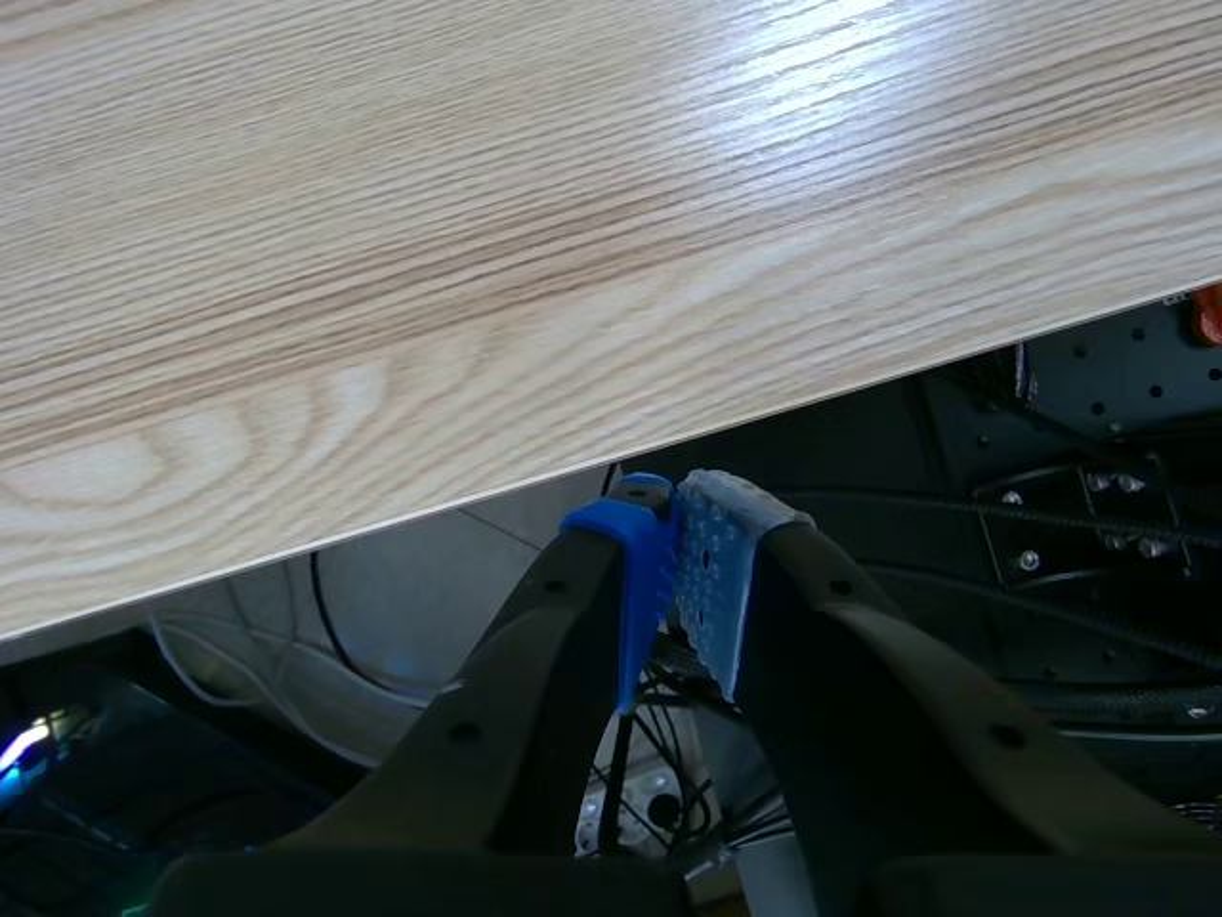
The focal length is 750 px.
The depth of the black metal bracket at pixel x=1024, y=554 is thirty-six centimetres.
